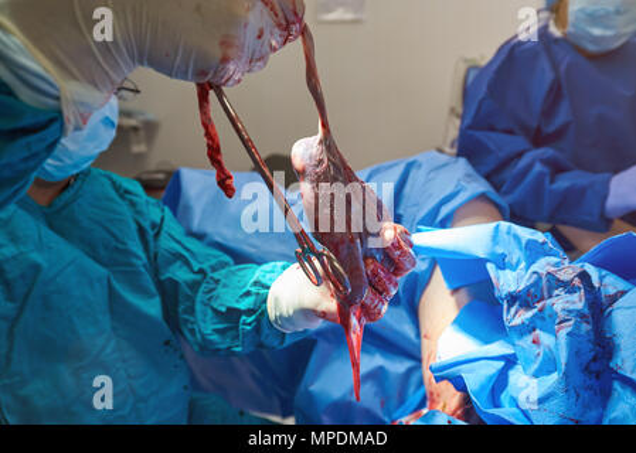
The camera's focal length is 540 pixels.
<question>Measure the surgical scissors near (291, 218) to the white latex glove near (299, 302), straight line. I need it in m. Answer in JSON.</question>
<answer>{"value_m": 0.145}</answer>
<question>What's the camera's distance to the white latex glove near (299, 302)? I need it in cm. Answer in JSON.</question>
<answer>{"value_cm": 57.6}</answer>
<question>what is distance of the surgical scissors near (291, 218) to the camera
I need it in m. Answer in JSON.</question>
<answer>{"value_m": 0.460}</answer>
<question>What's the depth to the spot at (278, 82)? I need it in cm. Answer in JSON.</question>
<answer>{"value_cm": 55.3}</answer>
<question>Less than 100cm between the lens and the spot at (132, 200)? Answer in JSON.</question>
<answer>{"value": true}</answer>
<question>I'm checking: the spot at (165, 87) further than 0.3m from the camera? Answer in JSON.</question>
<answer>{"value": true}</answer>
